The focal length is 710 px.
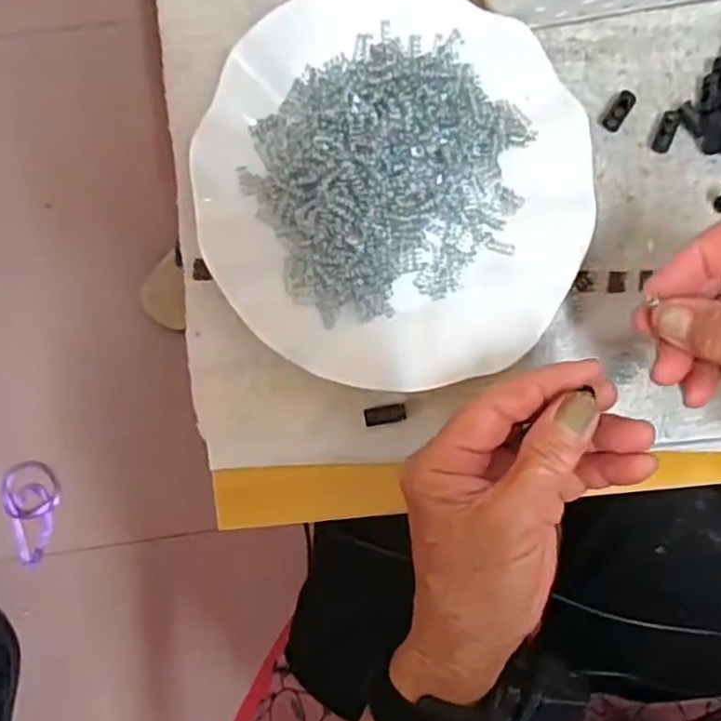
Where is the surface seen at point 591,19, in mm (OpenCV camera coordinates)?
(115, -160, 367)

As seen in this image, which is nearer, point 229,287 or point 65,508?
point 229,287

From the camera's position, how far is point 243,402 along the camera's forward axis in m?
0.368

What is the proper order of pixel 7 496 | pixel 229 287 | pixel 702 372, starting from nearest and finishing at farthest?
1. pixel 702 372
2. pixel 229 287
3. pixel 7 496

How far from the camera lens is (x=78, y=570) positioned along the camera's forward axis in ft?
2.825

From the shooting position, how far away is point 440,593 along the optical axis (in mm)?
274

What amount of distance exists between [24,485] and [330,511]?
2.011 feet

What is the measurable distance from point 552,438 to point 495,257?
0.117 m

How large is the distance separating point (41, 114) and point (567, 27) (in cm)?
69.3

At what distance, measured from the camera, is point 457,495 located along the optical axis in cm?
28.5

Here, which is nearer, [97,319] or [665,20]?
[665,20]

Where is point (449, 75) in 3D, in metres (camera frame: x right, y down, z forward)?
(0.046, -0.130, 0.366)

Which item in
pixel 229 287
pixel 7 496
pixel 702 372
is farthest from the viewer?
pixel 7 496

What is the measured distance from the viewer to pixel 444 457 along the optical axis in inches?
11.39

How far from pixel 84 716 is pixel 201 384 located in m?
0.661

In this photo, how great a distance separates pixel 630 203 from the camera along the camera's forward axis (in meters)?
0.367

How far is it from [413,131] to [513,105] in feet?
0.164

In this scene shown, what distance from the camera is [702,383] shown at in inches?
11.21

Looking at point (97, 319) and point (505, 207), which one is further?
point (97, 319)

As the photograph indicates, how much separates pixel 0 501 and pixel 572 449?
2.550 feet

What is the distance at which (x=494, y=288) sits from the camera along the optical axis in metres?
0.358

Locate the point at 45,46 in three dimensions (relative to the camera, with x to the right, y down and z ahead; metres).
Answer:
(-0.333, -0.326, 0.898)

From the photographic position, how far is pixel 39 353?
88.3 cm
